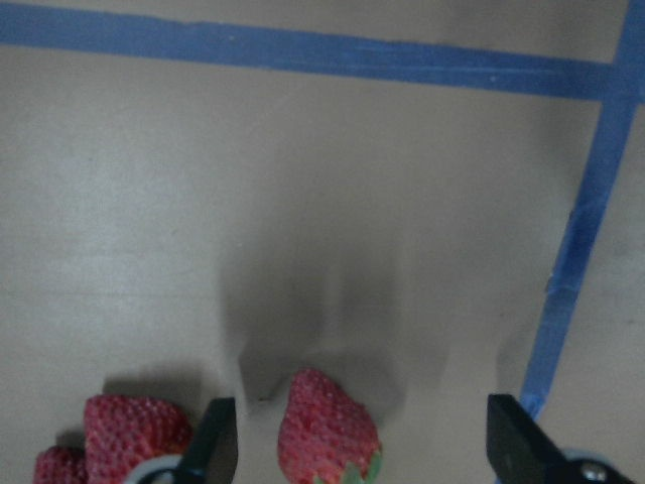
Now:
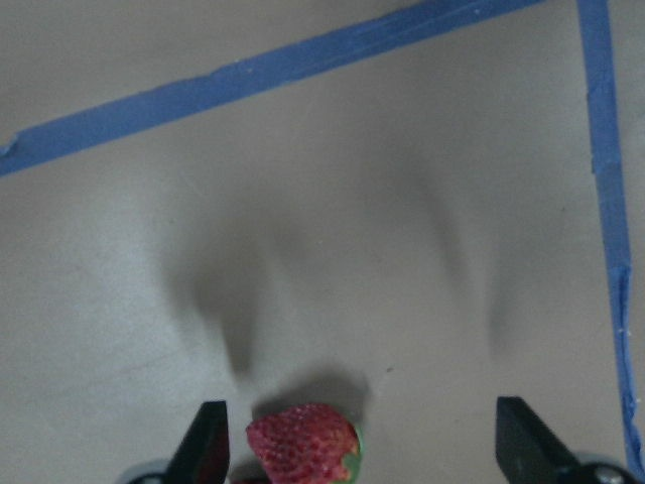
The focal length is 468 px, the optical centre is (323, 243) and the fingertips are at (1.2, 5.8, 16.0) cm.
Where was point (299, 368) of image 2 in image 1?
[170, 360]
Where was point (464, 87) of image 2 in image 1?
[449, 149]
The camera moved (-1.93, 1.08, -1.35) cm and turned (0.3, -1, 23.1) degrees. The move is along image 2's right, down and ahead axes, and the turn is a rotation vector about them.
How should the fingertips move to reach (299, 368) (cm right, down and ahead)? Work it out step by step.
Same point in image 1: (170, 360)
Lens distortion: small
Corrected for the turn = (170, 360) rotated by (-0.3, 1, -23.1) degrees = (237, 411)
Parallax in x = 237 - 299 = -62 px
Pixels from centre = 237 - 323 = -86 px
Depth = (focal length * move right - pixels from centre * move ahead) / parallax = (468 * (-1.93) - (-86) * (-1.35)) / (-62) = (-903.24 - 116.1) / (-62) = -1019.34 / (-62) = 16.4 cm
Right of the camera = (x - centre x) * depth / focal length = (299 - 323) * 16.4 / 468 = -0.8 cm
Down from the camera = (y - centre y) * depth / focal length = (368 - 243) * 16.4 / 468 = 4.4 cm
Offset = (right, down, depth) - fingertips = (-0.8, 4.4, 16.4) - (1.2, 5.8, 16.0) = (-2.0, -1.4, 0.4) cm
Would the fingertips close on that exact spot? maybe
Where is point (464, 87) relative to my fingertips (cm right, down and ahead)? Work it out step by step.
Same point in image 1: (449, 149)
Lens distortion: small
Corrected for the turn = (449, 149) rotated by (-0.3, 1, -23.1) degrees = (411, 107)
Parallax in x = 411 - 464 = -53 px
Pixels from centre = 411 - 323 = 88 px
Depth = (focal length * move right - pixels from centre * move ahead) / parallax = (468 * (-1.93) - 88 * (-1.35)) / (-53) = (-903.24 - (-118.8)) / (-53) = -784.44 / (-53) = 14.8 cm
Right of the camera = (x - centre x) * depth / focal length = (464 - 323) * 14.8 / 468 = 4.5 cm
Down from the camera = (y - centre y) * depth / focal length = (87 - 243) * 14.8 / 468 = -4.9 cm
Offset = (right, down, depth) - fingertips = (4.5, -4.9, 14.8) - (1.2, 5.8, 16.0) = (3.3, -10.7, -1.2) cm
Would the fingertips close on that exact spot? no
